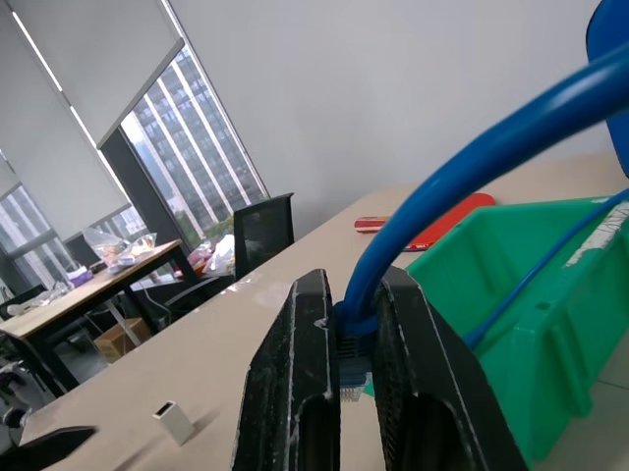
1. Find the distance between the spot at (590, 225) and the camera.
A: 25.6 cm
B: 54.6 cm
A: 25.6 cm
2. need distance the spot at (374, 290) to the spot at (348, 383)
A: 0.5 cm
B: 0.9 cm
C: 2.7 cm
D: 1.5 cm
C: 2.7 cm
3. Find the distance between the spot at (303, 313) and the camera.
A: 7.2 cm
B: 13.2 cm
A: 7.2 cm
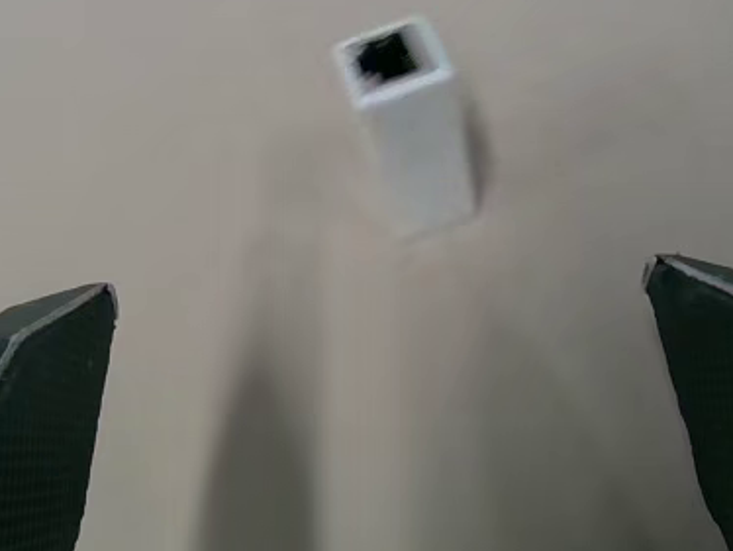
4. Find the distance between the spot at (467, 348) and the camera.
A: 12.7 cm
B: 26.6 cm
A: 12.7 cm
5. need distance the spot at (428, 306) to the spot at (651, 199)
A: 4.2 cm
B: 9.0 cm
A: 4.2 cm
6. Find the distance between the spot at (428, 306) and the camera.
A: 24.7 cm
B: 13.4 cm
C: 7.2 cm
B: 13.4 cm
